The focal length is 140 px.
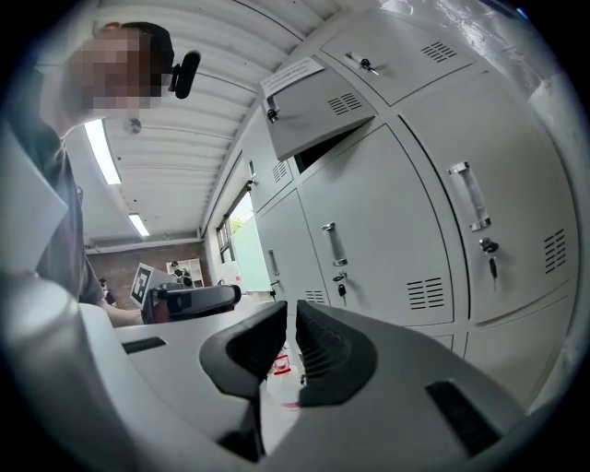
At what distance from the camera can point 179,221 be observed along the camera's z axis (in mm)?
3179

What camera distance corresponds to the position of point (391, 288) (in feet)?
0.80

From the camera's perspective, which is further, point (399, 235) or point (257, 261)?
point (257, 261)

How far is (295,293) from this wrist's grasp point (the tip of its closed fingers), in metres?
0.40

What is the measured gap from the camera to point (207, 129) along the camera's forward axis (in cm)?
135.3

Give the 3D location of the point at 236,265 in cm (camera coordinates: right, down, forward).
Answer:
(-76.9, 45.0, 173.9)

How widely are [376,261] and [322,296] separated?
0.636 ft

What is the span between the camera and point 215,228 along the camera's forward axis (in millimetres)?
3750

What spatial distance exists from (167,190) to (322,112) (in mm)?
3029

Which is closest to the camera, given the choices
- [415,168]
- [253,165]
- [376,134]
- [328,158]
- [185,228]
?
[415,168]

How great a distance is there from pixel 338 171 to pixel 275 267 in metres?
0.41

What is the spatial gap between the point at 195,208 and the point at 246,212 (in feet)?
5.39

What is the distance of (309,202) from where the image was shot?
390 mm

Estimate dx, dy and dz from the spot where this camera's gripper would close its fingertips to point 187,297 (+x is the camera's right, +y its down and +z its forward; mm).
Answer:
(-129, 30, 36)

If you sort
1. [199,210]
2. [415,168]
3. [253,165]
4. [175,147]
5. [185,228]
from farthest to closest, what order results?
[185,228], [199,210], [175,147], [253,165], [415,168]

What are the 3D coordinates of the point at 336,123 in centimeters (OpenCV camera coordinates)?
(9.7, -24.9, 26.2)

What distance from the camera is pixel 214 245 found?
142.60 inches

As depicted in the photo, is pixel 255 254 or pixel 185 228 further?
pixel 185 228

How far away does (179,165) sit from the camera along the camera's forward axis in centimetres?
166.3

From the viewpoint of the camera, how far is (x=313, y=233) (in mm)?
386

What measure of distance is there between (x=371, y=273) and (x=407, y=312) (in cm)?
11.7

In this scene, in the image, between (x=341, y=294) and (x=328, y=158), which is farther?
(x=328, y=158)

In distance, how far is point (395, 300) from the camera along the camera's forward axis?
0.24 meters

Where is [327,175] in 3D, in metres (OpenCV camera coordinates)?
(0.086, -0.145, 0.338)

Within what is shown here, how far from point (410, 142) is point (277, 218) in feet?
1.45

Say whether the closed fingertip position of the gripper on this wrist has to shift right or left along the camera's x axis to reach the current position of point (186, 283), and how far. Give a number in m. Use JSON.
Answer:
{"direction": "left", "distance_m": 0.189}

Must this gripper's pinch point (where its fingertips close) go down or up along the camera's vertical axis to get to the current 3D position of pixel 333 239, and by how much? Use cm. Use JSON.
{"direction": "up", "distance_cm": 3.5}
